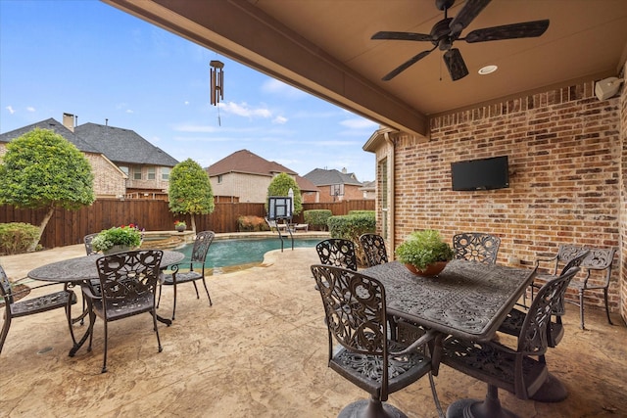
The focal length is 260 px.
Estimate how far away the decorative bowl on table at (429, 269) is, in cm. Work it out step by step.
Edges: (404, 265), (448, 262)
True span ≈ 32.4 cm
Apparent span = √((448 − 404)² + (265 − 262)²) = 44 px
Depth = focal length × true span ÷ apparent span = 260 × 32.4 ÷ 44 = 191.5 cm
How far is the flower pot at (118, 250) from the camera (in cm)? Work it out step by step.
Edges: (102, 253), (133, 247)
True span ≈ 33.3 cm
Apparent span = √((133 − 102)² + (253 − 247)²) = 32 px
Depth = focal length × true span ÷ apparent span = 260 × 33.3 ÷ 32 = 270.6 cm
